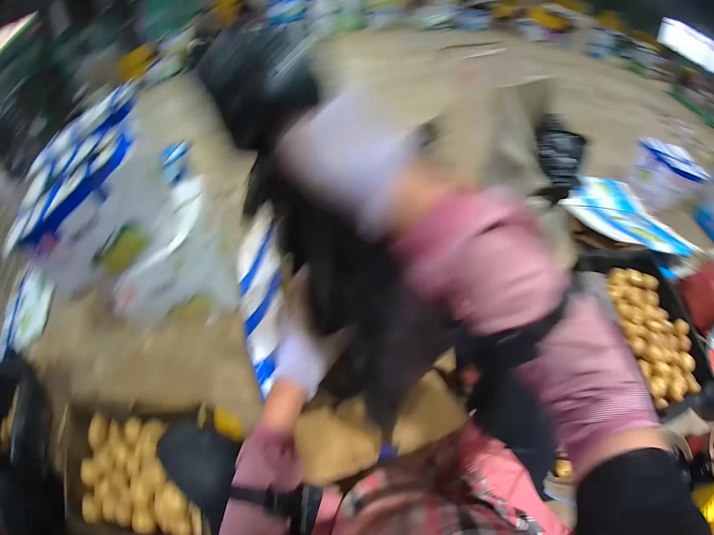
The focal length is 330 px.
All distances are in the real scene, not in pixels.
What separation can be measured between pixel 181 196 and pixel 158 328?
1.470ft

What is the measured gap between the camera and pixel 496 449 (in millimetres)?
407

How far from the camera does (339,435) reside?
45.5 cm

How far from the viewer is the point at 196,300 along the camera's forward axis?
100.0 cm

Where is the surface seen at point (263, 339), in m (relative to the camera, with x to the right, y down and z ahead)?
(-0.181, 0.133, 0.608)

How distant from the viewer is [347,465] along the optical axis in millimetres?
410

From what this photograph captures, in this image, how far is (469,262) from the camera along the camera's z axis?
197 millimetres

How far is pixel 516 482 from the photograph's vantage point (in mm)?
377

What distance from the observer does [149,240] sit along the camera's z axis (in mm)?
782

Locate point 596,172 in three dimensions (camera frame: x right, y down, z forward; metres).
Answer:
(1.350, -0.604, 1.497)

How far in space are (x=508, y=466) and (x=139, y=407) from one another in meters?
0.90

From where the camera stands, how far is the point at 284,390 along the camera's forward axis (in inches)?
15.49

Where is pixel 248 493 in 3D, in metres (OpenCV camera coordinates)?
(-0.137, 0.255, 0.305)

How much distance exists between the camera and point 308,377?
0.41m
